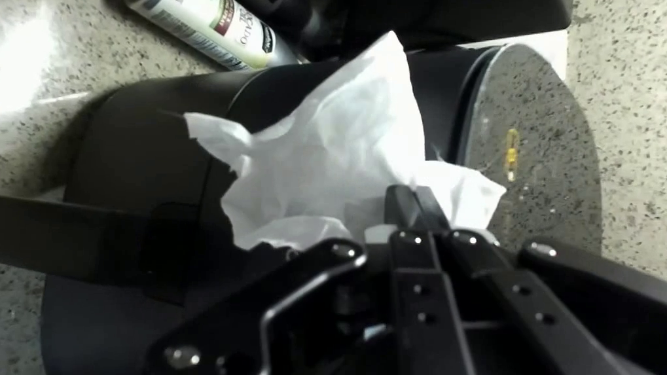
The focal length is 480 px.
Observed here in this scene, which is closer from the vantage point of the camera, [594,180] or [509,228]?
[509,228]

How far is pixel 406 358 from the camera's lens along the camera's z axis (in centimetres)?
7.6

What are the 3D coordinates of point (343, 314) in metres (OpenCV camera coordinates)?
(0.002, 0.031, 0.117)

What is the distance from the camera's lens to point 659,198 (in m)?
0.39

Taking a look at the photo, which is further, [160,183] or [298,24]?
[298,24]

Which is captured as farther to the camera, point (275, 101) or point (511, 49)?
point (275, 101)

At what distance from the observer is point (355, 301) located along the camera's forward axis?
0.12m

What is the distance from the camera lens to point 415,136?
176 millimetres

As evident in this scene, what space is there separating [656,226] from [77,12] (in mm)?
467

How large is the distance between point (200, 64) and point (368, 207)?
1.037 ft

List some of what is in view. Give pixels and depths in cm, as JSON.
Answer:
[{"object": "spray can", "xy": [207, 14], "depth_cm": 37.3}, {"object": "crumpled white napkin", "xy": [330, 152], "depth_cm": 17.4}]

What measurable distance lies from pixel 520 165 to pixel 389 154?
7.9 centimetres

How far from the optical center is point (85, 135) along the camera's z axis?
1.092ft

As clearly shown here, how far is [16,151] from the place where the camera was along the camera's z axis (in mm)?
312

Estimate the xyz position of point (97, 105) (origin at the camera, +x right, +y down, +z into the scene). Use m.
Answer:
(-0.177, -0.062, 0.357)

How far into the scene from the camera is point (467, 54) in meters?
0.21

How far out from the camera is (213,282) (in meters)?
0.23

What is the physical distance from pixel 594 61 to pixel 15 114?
46.7cm
